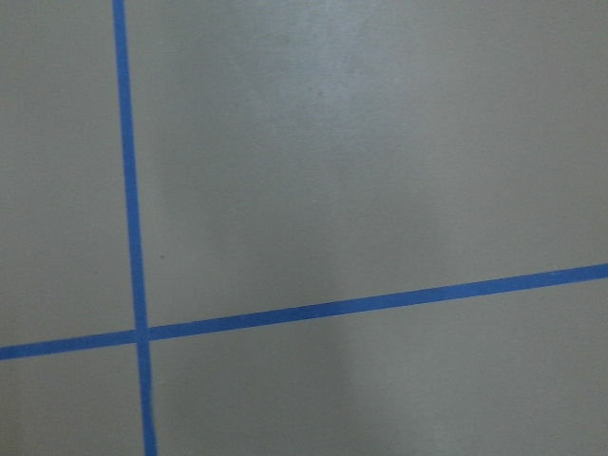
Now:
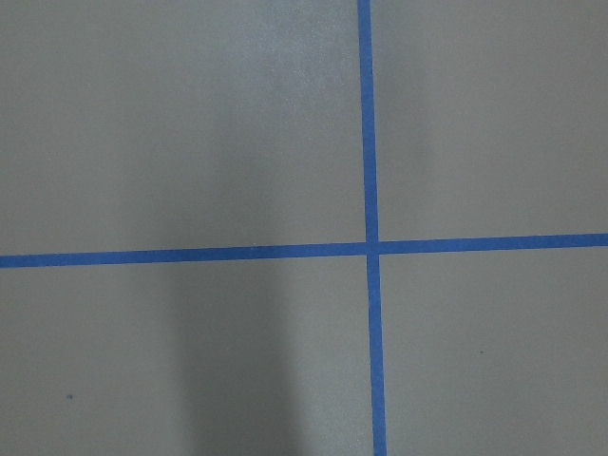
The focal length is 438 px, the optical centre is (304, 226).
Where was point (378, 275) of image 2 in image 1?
out of view
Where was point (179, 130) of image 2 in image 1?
[454, 154]
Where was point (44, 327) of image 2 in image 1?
[332, 383]
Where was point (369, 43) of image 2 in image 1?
out of view
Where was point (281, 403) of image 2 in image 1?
out of view
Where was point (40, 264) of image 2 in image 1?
[320, 314]
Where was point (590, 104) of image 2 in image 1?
out of view
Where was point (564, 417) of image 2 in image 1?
out of view
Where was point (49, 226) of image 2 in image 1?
[325, 271]
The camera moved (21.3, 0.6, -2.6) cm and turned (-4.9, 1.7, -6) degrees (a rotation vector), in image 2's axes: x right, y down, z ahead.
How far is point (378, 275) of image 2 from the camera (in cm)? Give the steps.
Match in image 1: out of view, so can't triangulate
Depth by eye ≈ 34.9 cm
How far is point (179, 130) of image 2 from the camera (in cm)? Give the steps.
Match in image 1: (454, 154)
Lens distortion: small
Corrected for the turn = (454, 154) rotated by (4.9, -1.7, 6) degrees = (451, 132)
Shift in x = 451 - 179 = 272 px
Pixels from centre = 451 - 304 = 147 px
Depth = (focal length · move right - pixels from centre · move ahead) / shift = (438 · 21.3 - 147 · (-2.6)) / 272 = (9329.4 - (-382.2)) / 272 = 9711.6 / 272 = 35.7 cm
